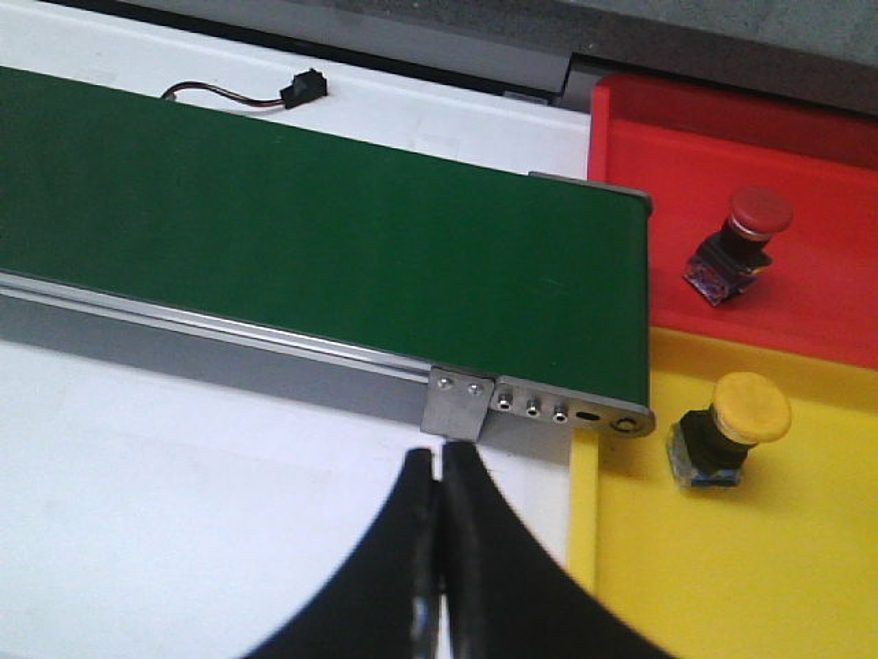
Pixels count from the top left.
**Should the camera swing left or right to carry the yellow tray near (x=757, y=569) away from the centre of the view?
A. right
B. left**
B

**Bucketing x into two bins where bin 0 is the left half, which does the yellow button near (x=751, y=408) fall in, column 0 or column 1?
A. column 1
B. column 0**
A

